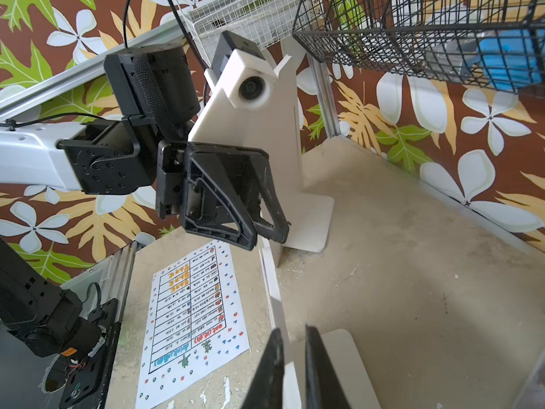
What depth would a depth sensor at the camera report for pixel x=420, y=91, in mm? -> About 414 mm.
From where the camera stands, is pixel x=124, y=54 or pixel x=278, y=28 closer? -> Pixel x=124, y=54.
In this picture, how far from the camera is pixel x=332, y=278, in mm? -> About 425 mm.
